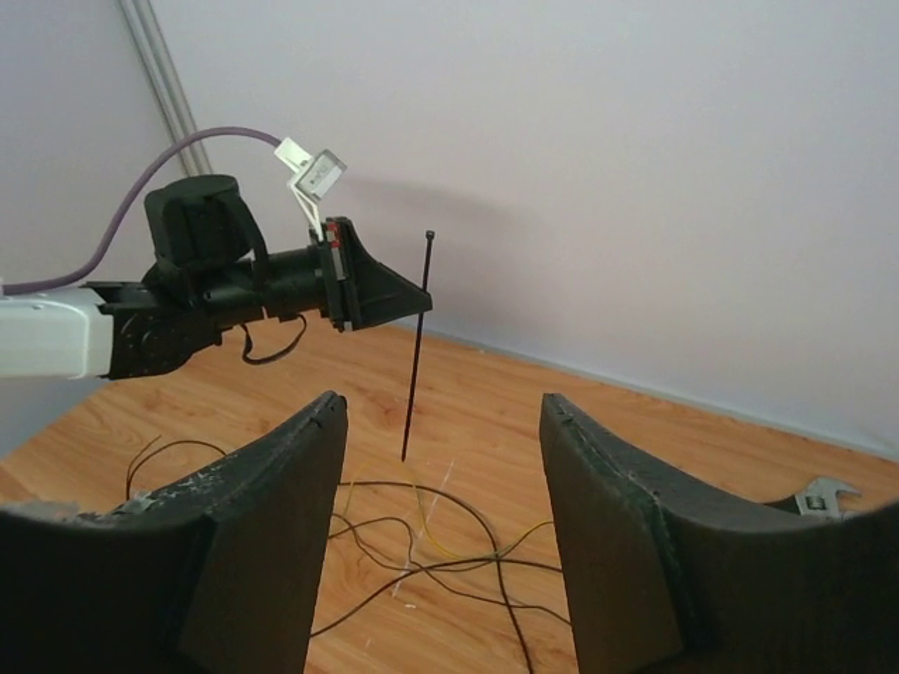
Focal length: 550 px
In this image, the white scratch seen at [416, 541] sits on the gripper's left.
Moving straight along its axis, the tool tip reaches the level of the white scratch seen at [416, 541] after 0.113 meters.
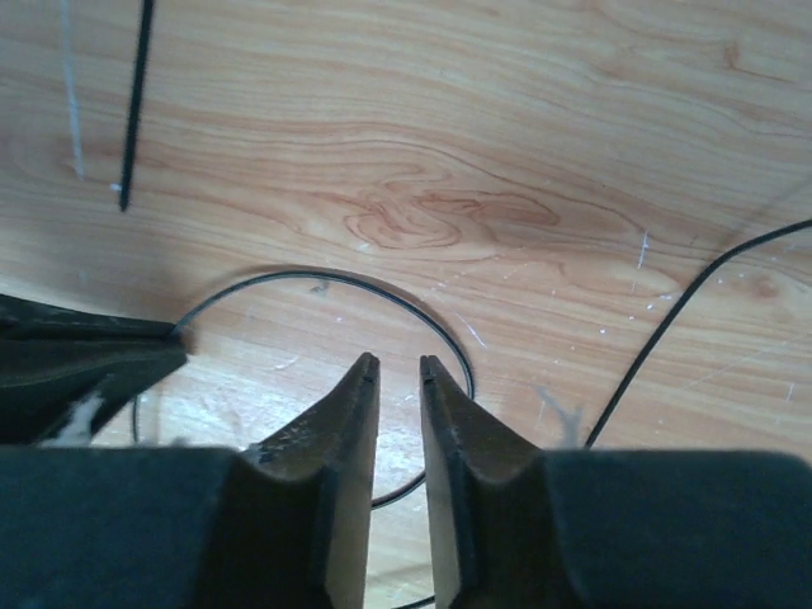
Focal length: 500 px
In this image, the white scratch seen at [71, 81] sits on the gripper's left.
Moving straight along its axis, the tool tip reaches the level of the white scratch seen at [71, 81] after 0.117 meters.
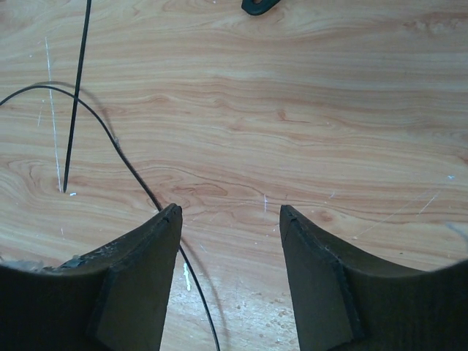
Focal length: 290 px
In this image, the white scratch seen at [53, 109] sits on the gripper's left.
Moving straight along its axis, the tool tip reaches the level of the white scratch seen at [53, 109] after 0.173 meters.
